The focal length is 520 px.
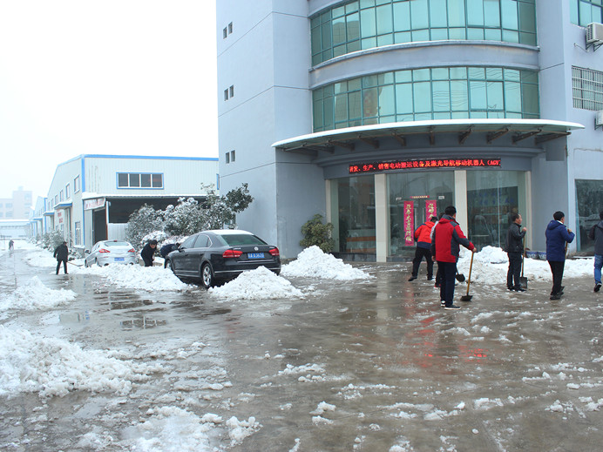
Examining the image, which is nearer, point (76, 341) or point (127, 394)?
point (127, 394)

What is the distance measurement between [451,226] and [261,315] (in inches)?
151

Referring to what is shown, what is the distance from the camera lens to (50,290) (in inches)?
493

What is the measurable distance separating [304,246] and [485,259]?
26.3 ft

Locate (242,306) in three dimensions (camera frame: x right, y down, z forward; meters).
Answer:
(-1.19, 1.63, 10.51)

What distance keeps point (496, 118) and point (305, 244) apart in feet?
30.9

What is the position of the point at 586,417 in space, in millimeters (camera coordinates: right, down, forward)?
(2306, 1550, 4247)

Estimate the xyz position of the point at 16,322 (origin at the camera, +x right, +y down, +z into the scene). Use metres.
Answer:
(-5.14, 1.75, 9.29)

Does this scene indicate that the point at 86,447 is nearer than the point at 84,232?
Yes

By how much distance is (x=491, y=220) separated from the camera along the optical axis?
20908 mm

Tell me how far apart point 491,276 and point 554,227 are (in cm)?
331

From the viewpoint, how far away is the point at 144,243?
28533mm

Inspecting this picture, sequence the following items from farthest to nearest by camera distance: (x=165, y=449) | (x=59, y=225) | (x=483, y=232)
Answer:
1. (x=59, y=225)
2. (x=483, y=232)
3. (x=165, y=449)

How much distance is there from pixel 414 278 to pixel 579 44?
13.6m

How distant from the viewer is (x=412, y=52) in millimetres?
20405

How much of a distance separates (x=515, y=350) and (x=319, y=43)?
1968cm

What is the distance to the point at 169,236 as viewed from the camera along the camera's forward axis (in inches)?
1085

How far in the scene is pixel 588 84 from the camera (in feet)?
70.4

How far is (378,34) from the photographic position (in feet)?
69.3

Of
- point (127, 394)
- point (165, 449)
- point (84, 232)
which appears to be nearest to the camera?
point (165, 449)

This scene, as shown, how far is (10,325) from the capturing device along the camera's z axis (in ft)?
29.6

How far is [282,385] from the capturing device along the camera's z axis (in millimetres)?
5193

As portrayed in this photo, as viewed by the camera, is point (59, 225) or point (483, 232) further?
point (59, 225)
